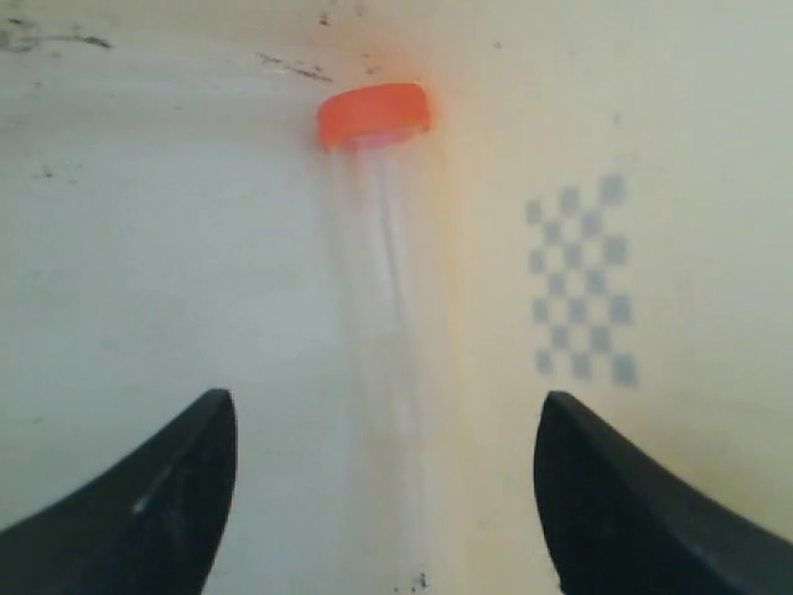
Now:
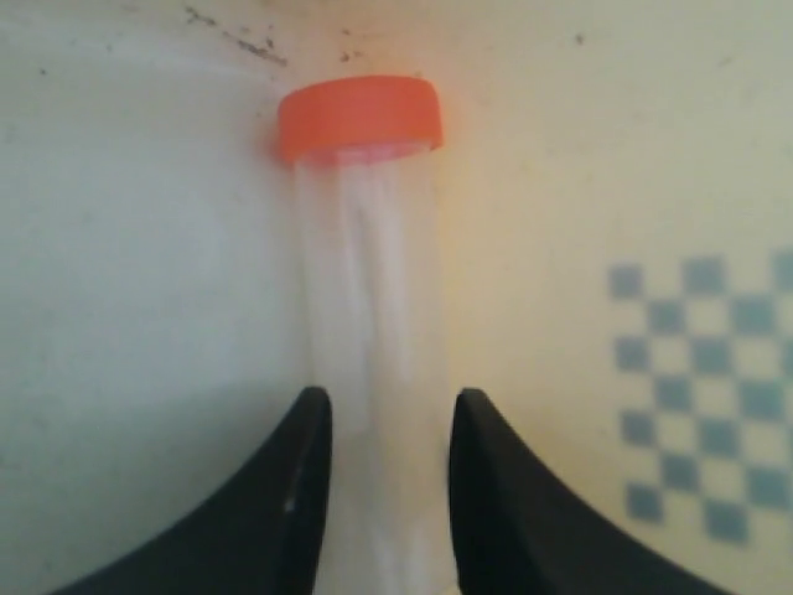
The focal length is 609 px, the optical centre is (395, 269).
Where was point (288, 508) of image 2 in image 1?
on the gripper
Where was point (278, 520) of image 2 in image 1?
on the gripper
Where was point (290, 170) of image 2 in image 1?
[322, 168]
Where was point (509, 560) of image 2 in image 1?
on the gripper
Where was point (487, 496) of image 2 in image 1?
on the gripper
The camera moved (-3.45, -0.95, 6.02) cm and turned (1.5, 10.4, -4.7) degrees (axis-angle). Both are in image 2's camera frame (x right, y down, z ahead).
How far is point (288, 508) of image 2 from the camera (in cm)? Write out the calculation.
In image 1: it moves with the camera, so can't triangulate
Estimated depth ≈ 7.7 cm
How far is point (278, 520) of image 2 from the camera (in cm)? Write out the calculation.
In image 1: it moves with the camera, so can't triangulate
Estimated depth ≈ 7.4 cm
